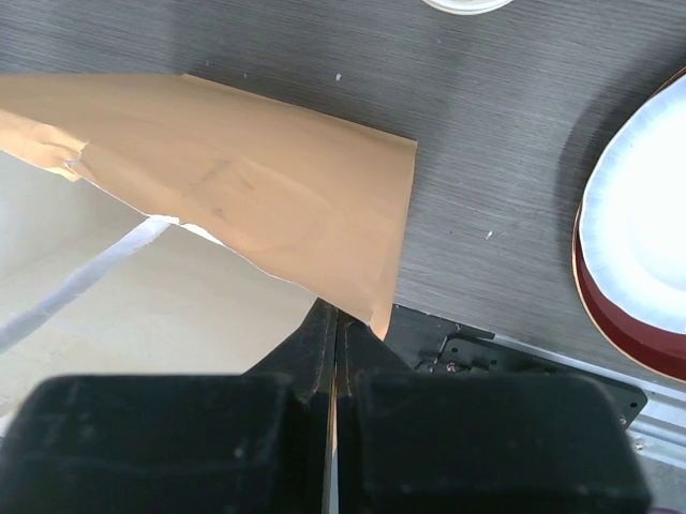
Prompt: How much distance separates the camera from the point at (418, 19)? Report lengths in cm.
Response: Approximately 31.1 centimetres.

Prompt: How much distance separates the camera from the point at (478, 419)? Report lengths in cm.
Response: Approximately 3.2 centimetres.

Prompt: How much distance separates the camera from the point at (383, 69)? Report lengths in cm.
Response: Approximately 33.1 centimetres.

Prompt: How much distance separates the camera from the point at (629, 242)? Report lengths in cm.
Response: Approximately 31.7 centimetres.

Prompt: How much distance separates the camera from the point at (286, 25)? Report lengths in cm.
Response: Approximately 33.0 centimetres.

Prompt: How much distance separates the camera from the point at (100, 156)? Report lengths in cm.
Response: Approximately 13.7 centimetres.

